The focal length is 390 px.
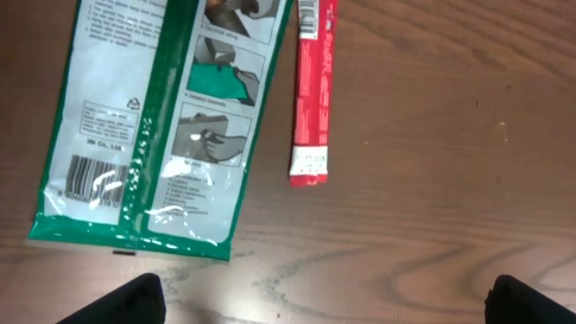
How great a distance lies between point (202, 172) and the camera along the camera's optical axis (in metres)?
0.29

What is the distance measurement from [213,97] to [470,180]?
0.26m

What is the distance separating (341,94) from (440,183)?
0.13 m

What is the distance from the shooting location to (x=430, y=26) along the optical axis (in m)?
0.32

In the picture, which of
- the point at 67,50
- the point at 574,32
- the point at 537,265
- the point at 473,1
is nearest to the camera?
the point at 67,50

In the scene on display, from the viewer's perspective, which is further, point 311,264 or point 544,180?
point 544,180

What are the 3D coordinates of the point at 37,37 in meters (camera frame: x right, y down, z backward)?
(-0.163, -0.082, -0.266)

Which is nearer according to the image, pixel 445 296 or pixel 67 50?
pixel 67 50

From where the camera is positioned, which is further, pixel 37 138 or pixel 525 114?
pixel 525 114

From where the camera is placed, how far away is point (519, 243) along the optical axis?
394mm

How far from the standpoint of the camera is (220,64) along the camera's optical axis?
10.92 inches

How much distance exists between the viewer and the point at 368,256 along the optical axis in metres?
0.36

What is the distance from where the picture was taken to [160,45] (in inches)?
10.56

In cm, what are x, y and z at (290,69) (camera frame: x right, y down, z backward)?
(0.3, -7.3, -30.4)

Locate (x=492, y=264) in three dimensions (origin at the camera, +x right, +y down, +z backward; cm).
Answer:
(21.8, 10.9, -39.2)

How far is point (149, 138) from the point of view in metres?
0.28

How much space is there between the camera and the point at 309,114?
30.5cm

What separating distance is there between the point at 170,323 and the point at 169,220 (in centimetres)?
9.8

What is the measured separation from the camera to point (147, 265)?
314 millimetres

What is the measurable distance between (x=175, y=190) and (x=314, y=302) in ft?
0.54

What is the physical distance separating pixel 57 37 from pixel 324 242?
253 millimetres

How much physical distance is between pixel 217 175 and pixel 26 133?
13.0cm

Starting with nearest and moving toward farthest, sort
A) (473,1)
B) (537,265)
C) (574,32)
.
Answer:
(473,1) < (574,32) < (537,265)
